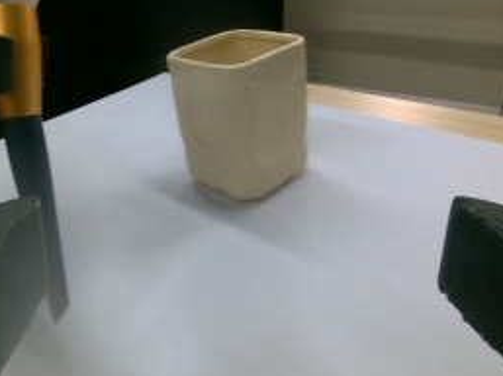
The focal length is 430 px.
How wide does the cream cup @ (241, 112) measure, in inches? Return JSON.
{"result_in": 3.8}

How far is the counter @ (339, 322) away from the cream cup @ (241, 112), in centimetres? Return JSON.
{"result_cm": 14.1}

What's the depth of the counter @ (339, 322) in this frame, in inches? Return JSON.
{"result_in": 8.7}

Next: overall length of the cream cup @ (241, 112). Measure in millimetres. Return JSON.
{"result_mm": 136}

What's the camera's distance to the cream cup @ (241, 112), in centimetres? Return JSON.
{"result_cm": 28.2}

